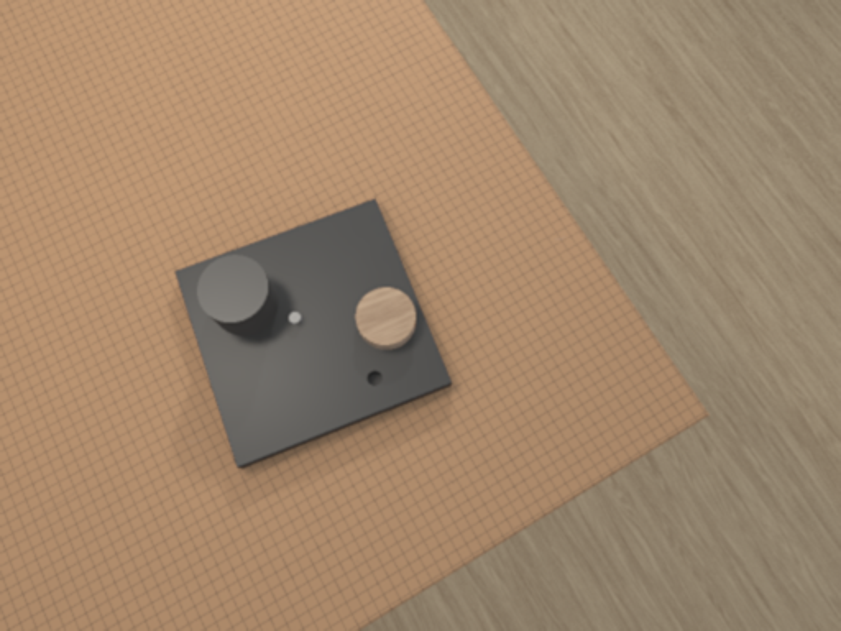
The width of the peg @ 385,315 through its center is 0.044 metres.
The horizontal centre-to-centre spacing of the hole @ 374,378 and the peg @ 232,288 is 0.115 metres.
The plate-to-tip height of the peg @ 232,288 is 0.039 metres.
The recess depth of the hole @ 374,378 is 0.011 metres.
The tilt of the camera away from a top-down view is 16°.
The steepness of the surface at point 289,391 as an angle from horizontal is 0°.
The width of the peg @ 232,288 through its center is 0.051 metres.
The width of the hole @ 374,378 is 0.011 metres.
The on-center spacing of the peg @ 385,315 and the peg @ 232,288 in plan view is 0.109 metres.
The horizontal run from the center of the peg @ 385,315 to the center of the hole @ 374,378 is 0.045 metres.
